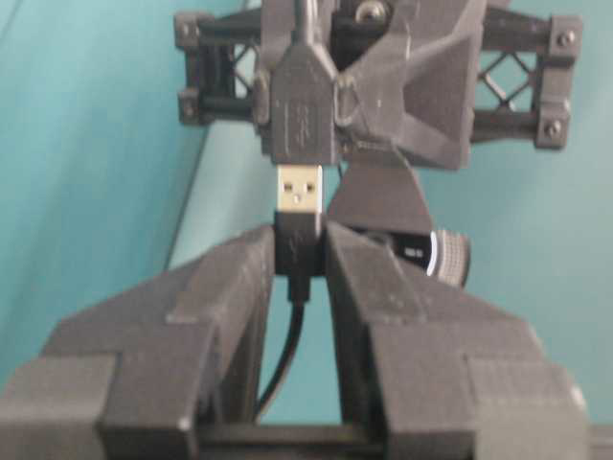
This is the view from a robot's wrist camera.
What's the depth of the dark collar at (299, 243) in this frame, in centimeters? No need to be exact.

Seen from the camera, the dark collar at (299, 243) lies at a depth of 16cm.

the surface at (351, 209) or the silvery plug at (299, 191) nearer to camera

In the depth comparison of the surface at (351, 209) and the silvery plug at (299, 191), the closer one is the silvery plug at (299, 191).

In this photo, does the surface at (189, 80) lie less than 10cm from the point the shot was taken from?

No

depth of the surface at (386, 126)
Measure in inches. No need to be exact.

The surface at (386, 126) has a depth from the camera of 5in.

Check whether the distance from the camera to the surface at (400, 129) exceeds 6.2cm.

Yes

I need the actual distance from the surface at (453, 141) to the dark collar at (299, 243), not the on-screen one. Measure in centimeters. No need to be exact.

distance from the surface at (453, 141) to the dark collar at (299, 243) is roughly 5cm

